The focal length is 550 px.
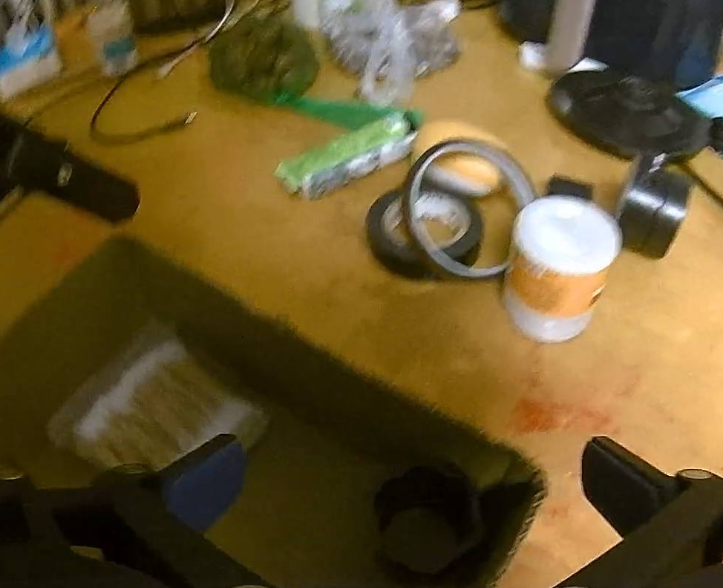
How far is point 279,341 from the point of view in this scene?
0.756 ft

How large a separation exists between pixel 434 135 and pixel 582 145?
0.15 metres

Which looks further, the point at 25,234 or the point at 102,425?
the point at 25,234

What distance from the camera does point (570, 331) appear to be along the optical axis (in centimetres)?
28.9

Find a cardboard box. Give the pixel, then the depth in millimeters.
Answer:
(302, 354), 228 millimeters

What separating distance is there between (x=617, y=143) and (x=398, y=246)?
0.22 metres

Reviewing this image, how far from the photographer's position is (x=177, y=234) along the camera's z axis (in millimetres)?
374

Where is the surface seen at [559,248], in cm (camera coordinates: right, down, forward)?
(9.7, -2.3, 26.2)

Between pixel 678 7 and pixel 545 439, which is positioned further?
pixel 678 7

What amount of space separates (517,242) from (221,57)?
364 millimetres

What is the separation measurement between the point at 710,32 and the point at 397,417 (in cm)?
51.7

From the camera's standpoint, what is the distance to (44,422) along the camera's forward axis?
0.820 feet

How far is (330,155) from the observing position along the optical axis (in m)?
0.39

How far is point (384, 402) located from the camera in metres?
0.21

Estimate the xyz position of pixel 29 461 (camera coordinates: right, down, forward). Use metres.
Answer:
(-0.180, 0.086, 0.249)

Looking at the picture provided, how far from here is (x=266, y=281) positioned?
1.114ft

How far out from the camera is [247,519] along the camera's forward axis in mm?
237
